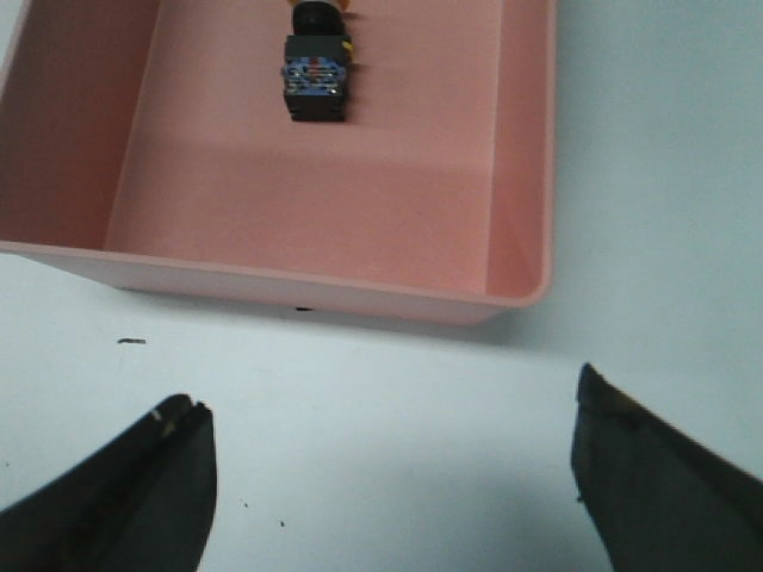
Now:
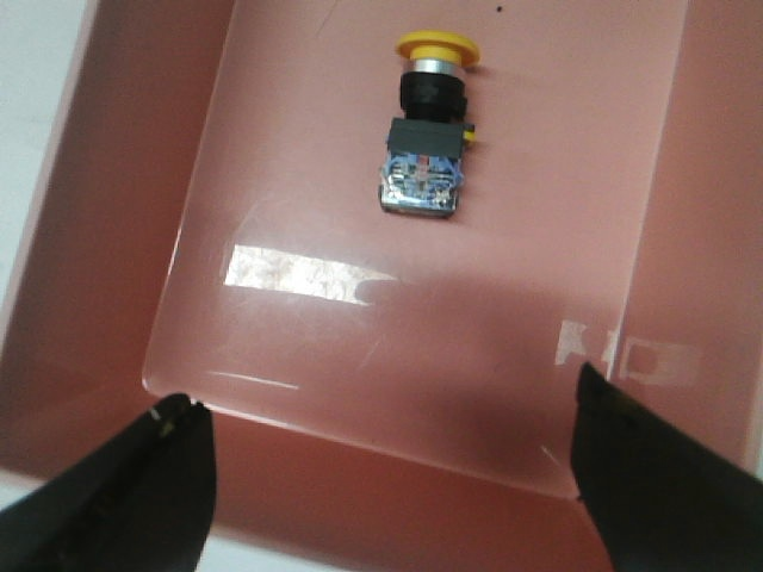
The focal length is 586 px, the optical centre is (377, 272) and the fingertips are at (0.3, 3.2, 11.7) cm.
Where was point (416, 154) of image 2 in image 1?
[307, 57]
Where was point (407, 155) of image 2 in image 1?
[300, 59]
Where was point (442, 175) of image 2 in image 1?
[329, 71]
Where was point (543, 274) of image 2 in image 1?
[426, 153]
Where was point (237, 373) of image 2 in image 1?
[181, 256]
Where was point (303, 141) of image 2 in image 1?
[223, 77]
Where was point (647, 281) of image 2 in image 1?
[505, 152]
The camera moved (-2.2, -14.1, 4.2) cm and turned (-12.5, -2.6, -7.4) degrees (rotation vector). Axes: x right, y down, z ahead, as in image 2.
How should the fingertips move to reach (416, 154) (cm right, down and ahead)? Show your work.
In image 1: (307, 57)
Lens distortion: small
Corrected for the turn = (307, 57) rotated by (12.5, 2.6, 7.4) degrees = (368, -109)
Shift in y = -109 - 154 = -263 px
Pixels from centre = -109 - 272 = -381 px
Depth = (focal length * move down - pixels from centre * move ahead) / shift = (586 * (-14.1) - (-381) * 4.2) / (-263) = (-8262.6 - (-1600.2)) / (-263) = -6662.4 / (-263) = 25.3 cm
Right of the camera = (x - centre x) * depth / focal length = (416 - 377) * 25.3 / 586 = 1.7 cm
Down from the camera = (y - centre y) * depth / focal length = (154 - 272) * 25.3 / 586 = -5.1 cm
Offset = (right, down, depth) - fingertips = (1.7, -5.1, 25.3) - (0.3, 3.2, 11.7) = (1.4, -8.3, 13.6) cm
Between the fingers? no
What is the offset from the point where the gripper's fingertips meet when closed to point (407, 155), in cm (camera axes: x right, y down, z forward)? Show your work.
In image 1: (300, 59)
Lens distortion: small
Corrected for the turn = (300, 59) rotated by (12.5, 2.6, 7.4) degrees = (360, -107)
Shift in y = -107 - 155 = -262 px
Pixels from centre = -107 - 272 = -379 px
Depth = (focal length * move down - pixels from centre * move ahead) / shift = (586 * (-14.1) - (-379) * 4.2) / (-262) = (-8262.6 - (-1591.8)) / (-262) = -6670.8 / (-262) = 25.5 cm
Right of the camera = (x - centre x) * depth / focal length = (407 - 377) * 25.5 / 586 = 1.3 cm
Down from the camera = (y - centre y) * depth / focal length = (155 - 272) * 25.5 / 586 = -5.1 cm
Offset = (right, down, depth) - fingertips = (1.3, -5.1, 25.5) - (0.3, 3.2, 11.7) = (1.0, -8.3, 13.8) cm
Between the fingers? no
